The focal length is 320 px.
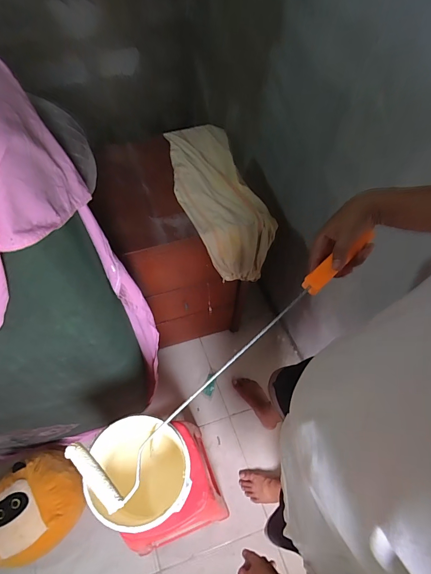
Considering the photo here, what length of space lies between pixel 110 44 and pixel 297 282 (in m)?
1.368

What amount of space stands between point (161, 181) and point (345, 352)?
2.722 ft

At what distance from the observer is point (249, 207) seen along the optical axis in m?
0.929

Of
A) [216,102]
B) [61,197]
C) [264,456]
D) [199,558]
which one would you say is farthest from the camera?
[216,102]

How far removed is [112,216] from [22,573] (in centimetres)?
121.1

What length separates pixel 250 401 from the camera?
123.4cm

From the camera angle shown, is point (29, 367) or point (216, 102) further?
point (216, 102)

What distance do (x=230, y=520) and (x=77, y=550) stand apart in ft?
1.759

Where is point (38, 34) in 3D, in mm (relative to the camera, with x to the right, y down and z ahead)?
(-727, -1015, 1370)

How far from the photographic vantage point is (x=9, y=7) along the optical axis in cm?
123.4

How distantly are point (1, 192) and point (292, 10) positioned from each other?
1.254m

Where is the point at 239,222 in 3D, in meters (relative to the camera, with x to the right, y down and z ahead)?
(0.062, -0.172, 0.917)

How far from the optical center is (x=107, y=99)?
1771 mm

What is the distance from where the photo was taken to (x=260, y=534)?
3.464 feet

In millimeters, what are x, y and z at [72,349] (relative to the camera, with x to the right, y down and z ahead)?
(-277, 124, 598)

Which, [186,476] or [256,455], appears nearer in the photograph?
[186,476]

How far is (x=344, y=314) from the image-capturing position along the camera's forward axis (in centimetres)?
106.6

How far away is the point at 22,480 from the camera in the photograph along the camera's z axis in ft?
3.080

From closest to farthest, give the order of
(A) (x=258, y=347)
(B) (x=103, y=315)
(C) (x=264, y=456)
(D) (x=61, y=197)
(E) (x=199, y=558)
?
(D) (x=61, y=197), (B) (x=103, y=315), (E) (x=199, y=558), (C) (x=264, y=456), (A) (x=258, y=347)

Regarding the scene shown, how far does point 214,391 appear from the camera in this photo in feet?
4.361

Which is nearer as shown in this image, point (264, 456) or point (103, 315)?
point (103, 315)

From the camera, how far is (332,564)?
37.5 centimetres

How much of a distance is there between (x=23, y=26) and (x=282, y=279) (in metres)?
1.441
